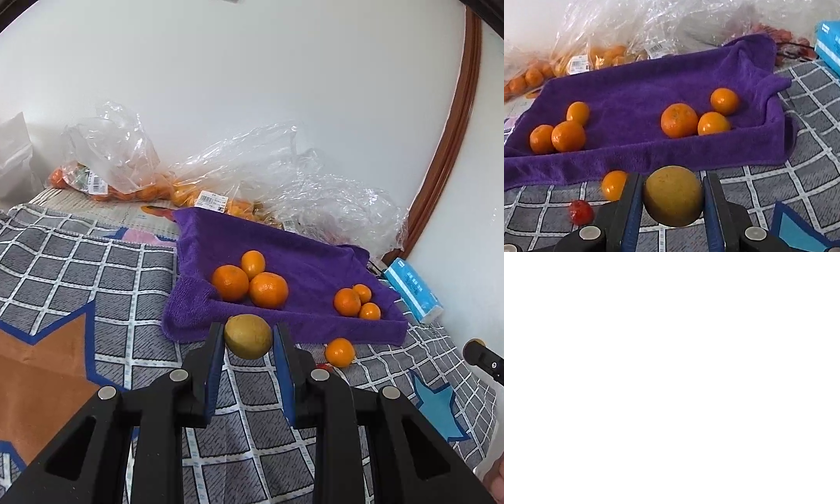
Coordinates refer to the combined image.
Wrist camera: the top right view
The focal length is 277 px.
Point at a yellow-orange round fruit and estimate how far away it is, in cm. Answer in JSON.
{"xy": [673, 195], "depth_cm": 10.3}
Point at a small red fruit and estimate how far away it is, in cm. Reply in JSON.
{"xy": [581, 212], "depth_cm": 23.2}
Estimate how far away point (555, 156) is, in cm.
27.2
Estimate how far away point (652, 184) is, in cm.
10.8
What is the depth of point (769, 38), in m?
0.405
